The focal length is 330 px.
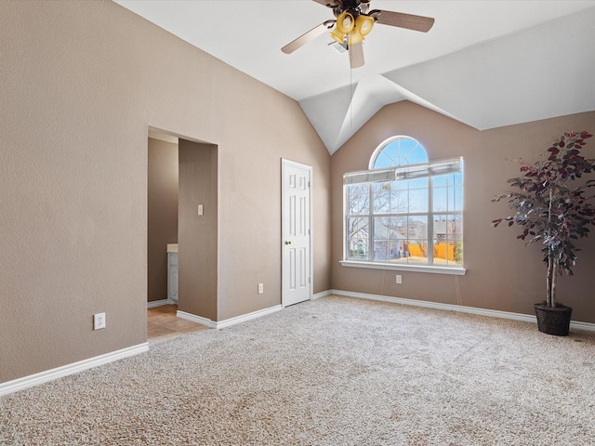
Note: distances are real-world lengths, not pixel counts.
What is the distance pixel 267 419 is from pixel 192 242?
2429 millimetres

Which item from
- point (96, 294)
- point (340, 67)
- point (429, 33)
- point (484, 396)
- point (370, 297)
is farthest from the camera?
point (370, 297)

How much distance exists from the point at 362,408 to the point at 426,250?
3.10 m

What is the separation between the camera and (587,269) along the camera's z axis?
3.51m

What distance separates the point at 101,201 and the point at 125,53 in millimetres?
1305

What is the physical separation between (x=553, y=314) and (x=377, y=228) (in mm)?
2374

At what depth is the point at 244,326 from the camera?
3.64 metres

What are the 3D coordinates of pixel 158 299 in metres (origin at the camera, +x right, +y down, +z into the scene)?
(-2.01, 1.11, 4.71)

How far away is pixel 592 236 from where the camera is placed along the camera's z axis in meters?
3.48

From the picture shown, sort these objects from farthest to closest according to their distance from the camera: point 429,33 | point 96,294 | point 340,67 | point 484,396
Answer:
point 340,67
point 429,33
point 96,294
point 484,396

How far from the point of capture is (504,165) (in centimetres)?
397

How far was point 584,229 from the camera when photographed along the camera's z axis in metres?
3.20

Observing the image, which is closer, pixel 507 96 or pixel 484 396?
pixel 484 396

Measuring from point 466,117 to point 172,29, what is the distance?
346 cm

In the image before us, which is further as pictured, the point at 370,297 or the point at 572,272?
the point at 370,297

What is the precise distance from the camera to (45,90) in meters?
2.36

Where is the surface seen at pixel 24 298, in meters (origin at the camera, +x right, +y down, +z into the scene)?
(-1.88, 0.52, 2.25)

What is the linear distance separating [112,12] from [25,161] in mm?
1456

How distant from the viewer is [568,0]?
2686 millimetres

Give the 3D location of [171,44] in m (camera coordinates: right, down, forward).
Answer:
(-1.22, -1.73, 3.16)

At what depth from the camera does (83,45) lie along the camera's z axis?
256cm

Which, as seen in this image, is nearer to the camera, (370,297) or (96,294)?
(96,294)

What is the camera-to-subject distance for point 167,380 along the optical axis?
2.35 metres
